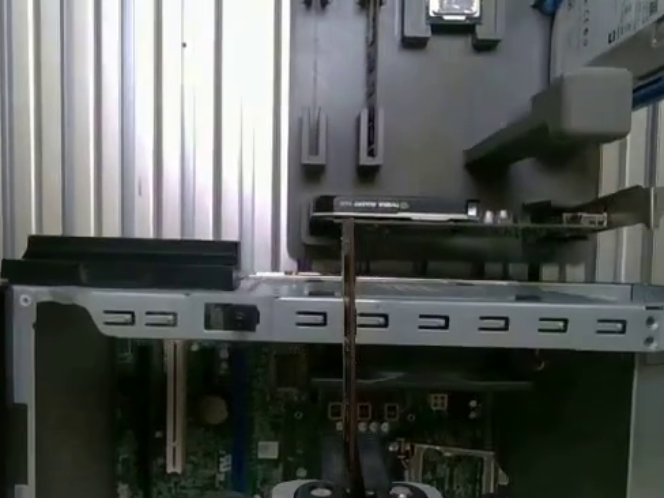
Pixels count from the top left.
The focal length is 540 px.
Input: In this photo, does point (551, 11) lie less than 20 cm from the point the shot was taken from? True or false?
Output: false
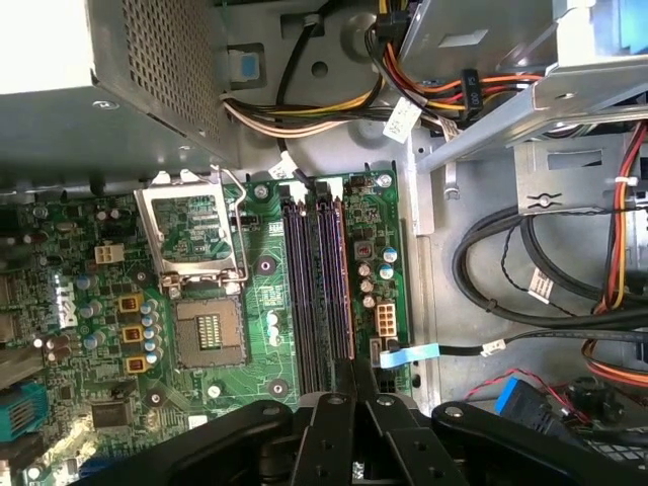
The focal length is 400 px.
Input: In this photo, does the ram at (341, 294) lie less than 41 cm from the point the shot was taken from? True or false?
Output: true
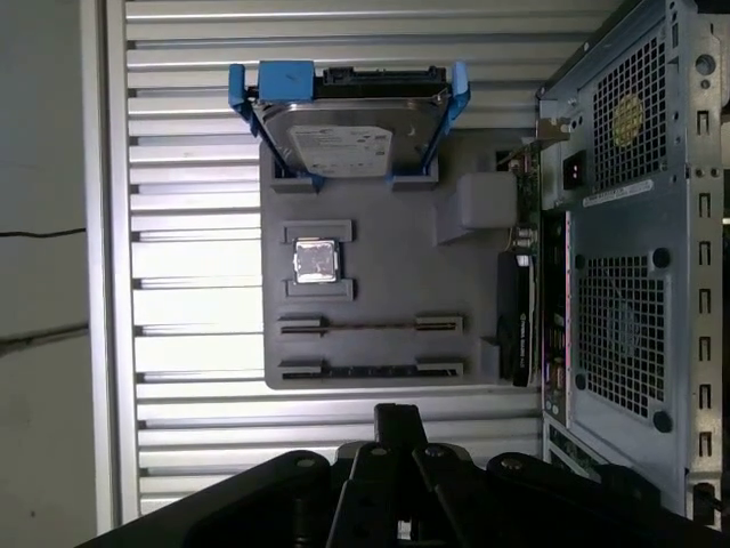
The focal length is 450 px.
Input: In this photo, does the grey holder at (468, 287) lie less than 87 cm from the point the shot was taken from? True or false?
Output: true
